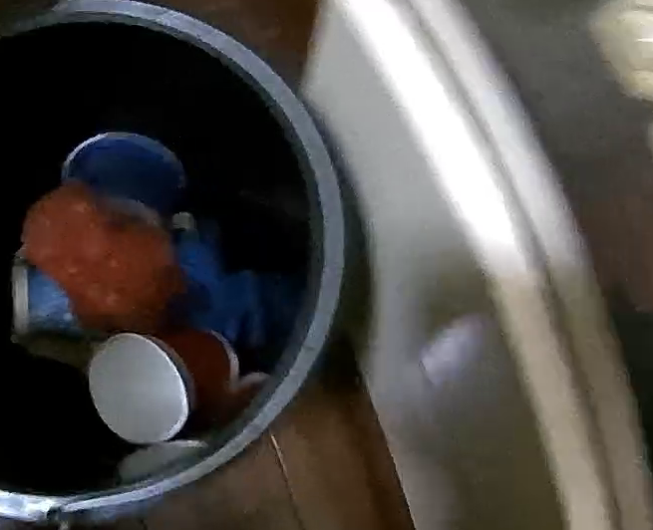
- Quick one: the point at (371, 378) or the point at (527, 239), which is farther out from the camera?
- The point at (371, 378).
- Camera-to-point at (419, 97) range? Use millimetres.
- Approx. 217 mm.
- Would the point at (616, 255) be more than 70 mm from the camera in this shot?
- Yes.
